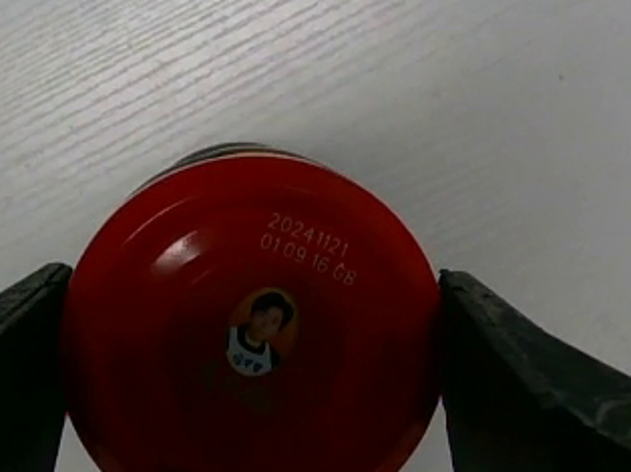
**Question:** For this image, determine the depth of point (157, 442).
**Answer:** Somewhere near 12.6 cm.

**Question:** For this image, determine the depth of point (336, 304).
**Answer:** Somewhere near 12.6 cm.

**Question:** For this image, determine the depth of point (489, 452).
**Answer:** Somewhere near 10.5 cm.

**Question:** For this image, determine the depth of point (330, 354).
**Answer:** Somewhere near 12.8 cm.

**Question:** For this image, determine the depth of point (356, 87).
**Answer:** Somewhere near 27.0 cm.

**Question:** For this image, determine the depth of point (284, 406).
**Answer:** Somewhere near 12.9 cm.

